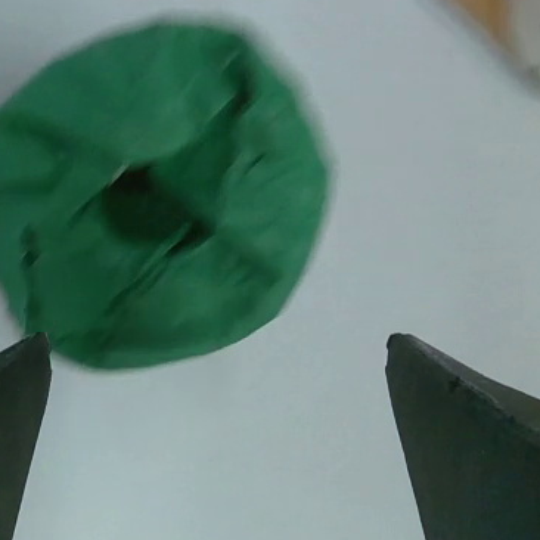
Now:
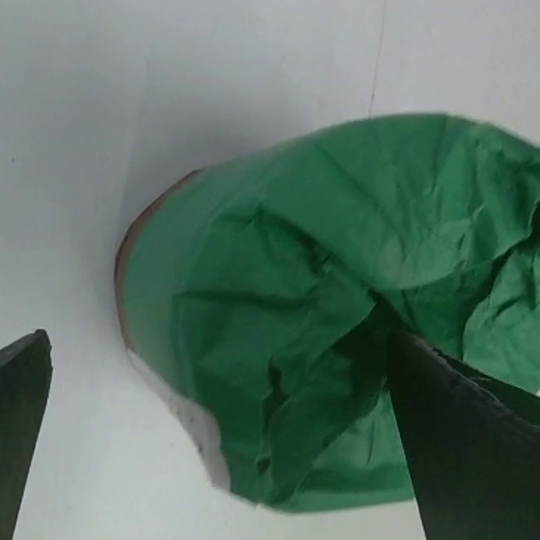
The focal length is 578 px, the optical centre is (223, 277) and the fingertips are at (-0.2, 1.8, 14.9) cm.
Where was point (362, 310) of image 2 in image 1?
[102, 179]
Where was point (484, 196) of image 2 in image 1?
[193, 74]
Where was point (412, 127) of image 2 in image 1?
[132, 36]
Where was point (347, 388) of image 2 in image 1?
[116, 251]
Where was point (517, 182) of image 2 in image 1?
[220, 59]
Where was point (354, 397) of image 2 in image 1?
[130, 260]
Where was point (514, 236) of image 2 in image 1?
[223, 99]
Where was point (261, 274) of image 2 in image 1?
[12, 166]
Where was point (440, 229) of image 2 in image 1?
[162, 106]
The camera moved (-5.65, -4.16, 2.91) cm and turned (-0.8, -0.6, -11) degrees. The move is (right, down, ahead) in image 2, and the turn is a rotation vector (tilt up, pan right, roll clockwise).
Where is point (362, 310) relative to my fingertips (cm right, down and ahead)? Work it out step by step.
Match in image 1: (102, 179)
Lens distortion: small
Corrected for the turn = (102, 179) rotated by (0.8, 0.6, 11) degrees = (130, 150)
Shift in x = 130 - 362 = -232 px
Pixels from centre = 130 - 223 = -93 px
Depth = (focal length × move right - pixels from centre × move ahead) / shift = (578 × (-5.65) - (-93) × 2.91) / (-232) = (-3265.7 - (-270.63)) / (-232) = -2995.07 / (-232) = 12.9 cm
Right of the camera = (x - centre x) × depth / focal length = (362 - 223) × 12.9 / 578 = 3.1 cm
Down from the camera = (y - centre y) × depth / focal length = (310 - 277) × 12.9 / 578 = 0.7 cm
Offset = (right, down, depth) - fingertips = (3.1, 0.7, 12.9) - (-0.2, 1.8, 14.9) = (3.3, -1.1, -2.0) cm
Would the fingertips close on that exact spot? no
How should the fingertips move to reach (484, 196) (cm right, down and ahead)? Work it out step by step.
Match in image 1: (193, 74)
Lens distortion: small
Corrected for the turn = (193, 74) rotated by (0.8, 0.6, 11) degrees = (239, 64)
Shift in x = 239 - 484 = -245 px
Pixels from centre = 239 - 223 = 16 px
Depth = (focal length × move right - pixels from centre × move ahead) / shift = (578 × (-5.65) - 16 × 2.91) / (-245) = (-3265.7 - 46.56) / (-245) = -3312.26 / (-245) = 13.5 cm
Right of the camera = (x - centre x) × depth / focal length = (484 - 223) × 13.5 / 578 = 6.1 cm
Down from the camera = (y - centre y) × depth / focal length = (196 - 277) × 13.5 / 578 = -1.9 cm
Offset = (right, down, depth) - fingertips = (6.1, -1.9, 13.5) - (-0.2, 1.8, 14.9) = (6.3, -3.7, -1.4) cm
Would the fingertips close on that exact spot? no
